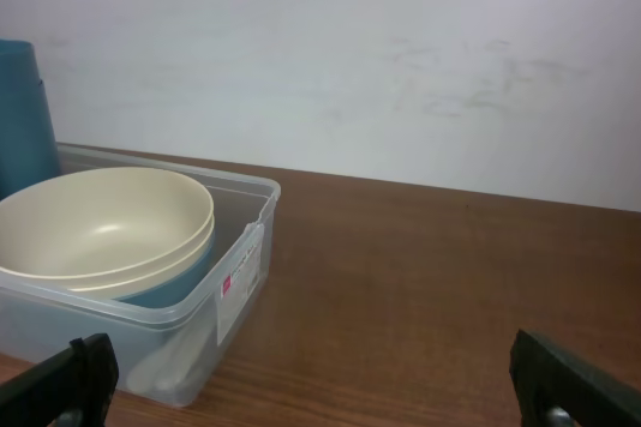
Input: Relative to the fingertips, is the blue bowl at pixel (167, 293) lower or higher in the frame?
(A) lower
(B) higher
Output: B
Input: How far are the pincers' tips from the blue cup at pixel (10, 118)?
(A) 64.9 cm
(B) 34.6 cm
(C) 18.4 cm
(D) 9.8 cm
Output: B
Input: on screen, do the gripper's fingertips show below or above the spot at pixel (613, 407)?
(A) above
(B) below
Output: A
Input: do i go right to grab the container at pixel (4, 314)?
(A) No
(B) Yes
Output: A
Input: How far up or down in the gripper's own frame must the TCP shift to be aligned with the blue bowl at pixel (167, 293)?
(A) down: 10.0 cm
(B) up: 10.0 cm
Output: A
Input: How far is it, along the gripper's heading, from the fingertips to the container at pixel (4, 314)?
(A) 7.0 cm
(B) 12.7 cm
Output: B
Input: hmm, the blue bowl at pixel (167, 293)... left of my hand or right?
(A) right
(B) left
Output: B
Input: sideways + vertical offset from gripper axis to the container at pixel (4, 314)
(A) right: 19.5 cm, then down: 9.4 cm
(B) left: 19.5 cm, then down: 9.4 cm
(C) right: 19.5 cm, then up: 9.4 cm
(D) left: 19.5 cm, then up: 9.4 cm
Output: B
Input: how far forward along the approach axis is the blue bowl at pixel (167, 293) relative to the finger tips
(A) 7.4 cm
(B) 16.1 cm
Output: B
